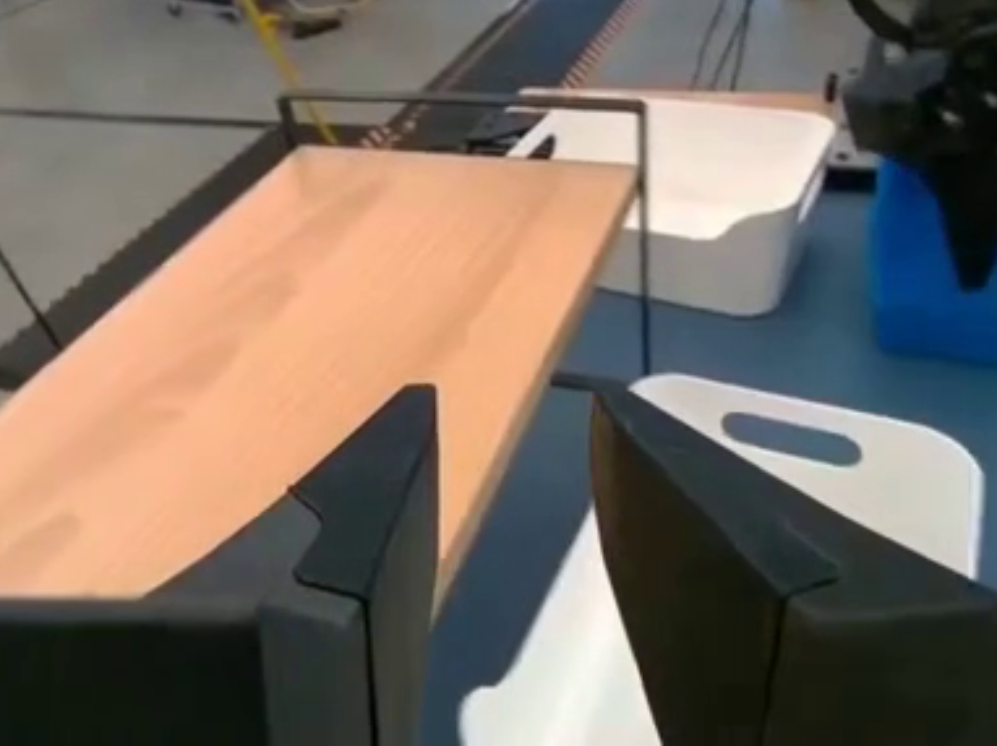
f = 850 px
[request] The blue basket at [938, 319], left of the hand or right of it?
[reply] right
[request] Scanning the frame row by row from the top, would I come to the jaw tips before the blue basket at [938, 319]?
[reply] no
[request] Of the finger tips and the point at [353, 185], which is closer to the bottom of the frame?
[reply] the finger tips
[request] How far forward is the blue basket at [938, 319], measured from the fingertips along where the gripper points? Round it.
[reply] 0.33 m
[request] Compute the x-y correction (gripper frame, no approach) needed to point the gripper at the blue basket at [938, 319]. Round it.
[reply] 0.27 m to the right, 0.12 m down
